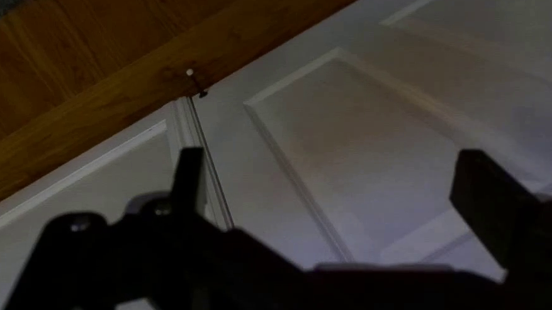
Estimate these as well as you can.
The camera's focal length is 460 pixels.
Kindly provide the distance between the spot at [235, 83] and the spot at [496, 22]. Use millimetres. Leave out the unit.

588

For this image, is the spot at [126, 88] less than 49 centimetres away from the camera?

no

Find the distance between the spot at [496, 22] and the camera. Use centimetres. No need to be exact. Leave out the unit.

81

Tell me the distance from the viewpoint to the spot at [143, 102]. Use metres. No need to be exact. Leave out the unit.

1.20

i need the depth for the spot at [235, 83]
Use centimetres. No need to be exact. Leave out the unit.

115

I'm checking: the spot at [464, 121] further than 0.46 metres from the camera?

yes

